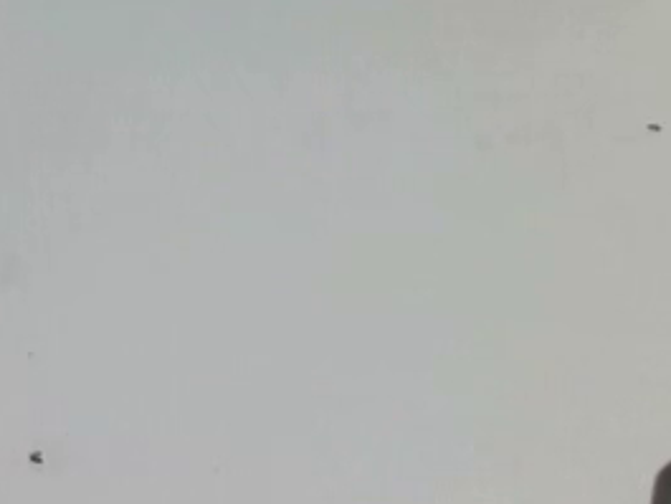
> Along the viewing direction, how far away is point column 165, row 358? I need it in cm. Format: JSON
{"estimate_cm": 30.1}
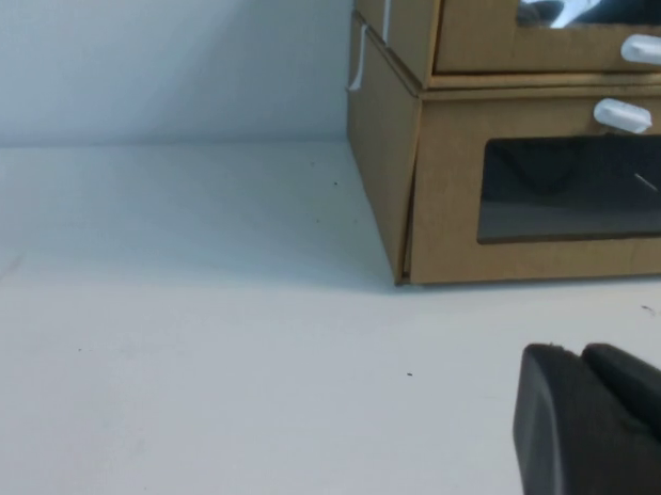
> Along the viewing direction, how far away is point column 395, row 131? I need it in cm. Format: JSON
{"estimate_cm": 43.9}
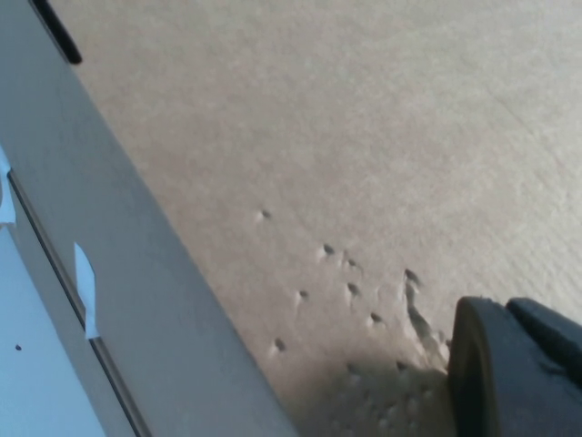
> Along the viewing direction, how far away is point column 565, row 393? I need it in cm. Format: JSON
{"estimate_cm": 7.9}
